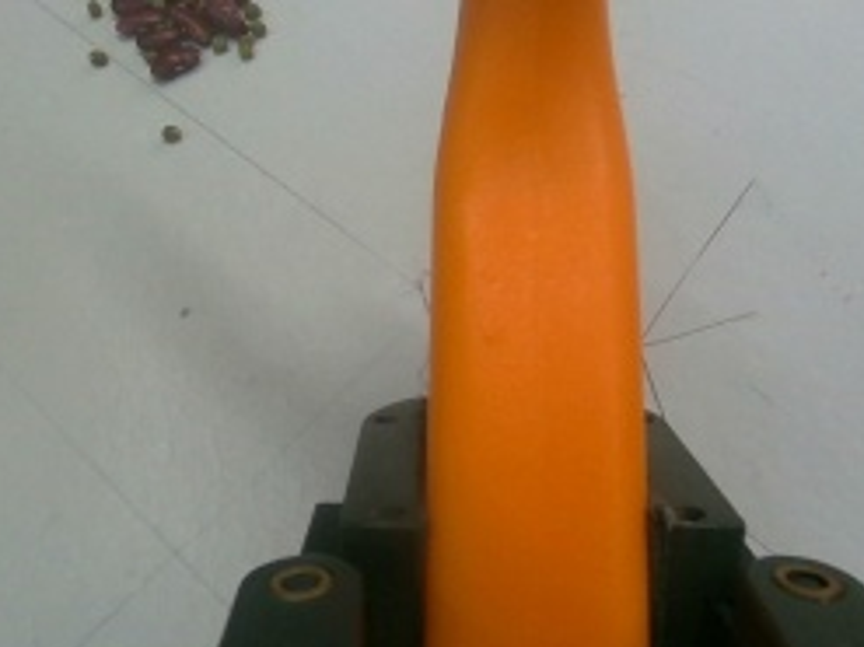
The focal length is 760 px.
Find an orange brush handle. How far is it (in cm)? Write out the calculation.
Pixel: (536, 480)
Opposite edges: (432, 419), (641, 419)
Apparent size = 641 - 432 = 209 px
True size ~ 2.2 cm
Distance from the camera = focal length * true size / apparent size = 760 * 2.2 / 209 = 8.0 cm
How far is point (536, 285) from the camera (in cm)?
7.9
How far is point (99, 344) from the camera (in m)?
0.206
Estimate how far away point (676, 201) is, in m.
0.214
